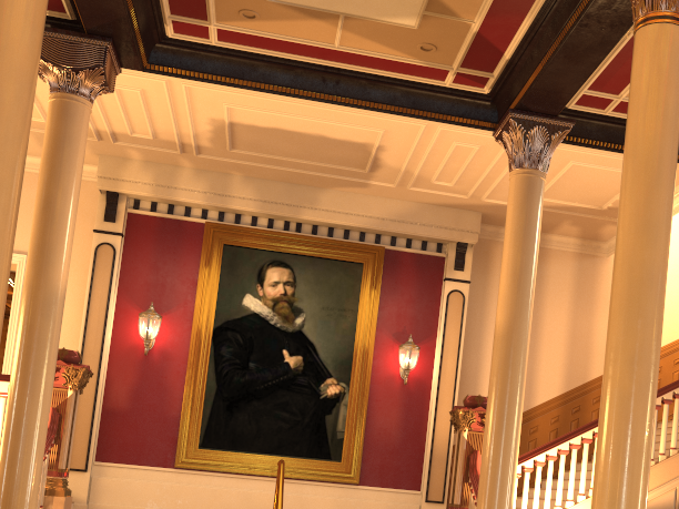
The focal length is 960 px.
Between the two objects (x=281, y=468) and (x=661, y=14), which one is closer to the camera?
(x=661, y=14)

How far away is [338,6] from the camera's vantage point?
28.5 feet

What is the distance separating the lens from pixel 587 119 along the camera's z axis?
10035 mm

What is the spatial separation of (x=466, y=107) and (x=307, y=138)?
2717mm

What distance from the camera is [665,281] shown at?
6039 mm

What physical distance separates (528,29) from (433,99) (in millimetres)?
1624

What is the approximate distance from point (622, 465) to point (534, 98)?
4.38 m

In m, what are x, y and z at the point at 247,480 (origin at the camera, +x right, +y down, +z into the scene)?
(-1.25, 3.13, 13.35)

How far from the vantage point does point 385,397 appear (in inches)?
542

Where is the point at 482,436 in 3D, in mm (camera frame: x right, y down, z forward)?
(1541, 1930, 10133)

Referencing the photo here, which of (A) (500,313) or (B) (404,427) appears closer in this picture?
(A) (500,313)

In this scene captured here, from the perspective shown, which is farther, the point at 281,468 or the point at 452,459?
the point at 452,459

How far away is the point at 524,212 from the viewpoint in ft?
30.8

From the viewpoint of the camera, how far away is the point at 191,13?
9253 millimetres

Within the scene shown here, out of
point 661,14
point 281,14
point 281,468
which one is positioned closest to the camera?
point 661,14

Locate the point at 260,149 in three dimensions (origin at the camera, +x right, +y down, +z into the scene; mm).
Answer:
(-988, -1281, 12781)

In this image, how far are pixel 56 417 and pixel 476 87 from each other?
5.20 metres

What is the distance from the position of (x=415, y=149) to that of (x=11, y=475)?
6.02 meters

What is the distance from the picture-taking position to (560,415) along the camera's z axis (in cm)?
1417

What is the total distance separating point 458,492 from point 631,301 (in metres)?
4.61

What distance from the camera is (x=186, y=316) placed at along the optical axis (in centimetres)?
1381

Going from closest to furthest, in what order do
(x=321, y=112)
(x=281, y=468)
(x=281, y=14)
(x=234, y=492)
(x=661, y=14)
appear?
(x=661, y=14)
(x=281, y=14)
(x=281, y=468)
(x=321, y=112)
(x=234, y=492)

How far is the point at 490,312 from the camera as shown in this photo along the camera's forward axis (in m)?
14.5
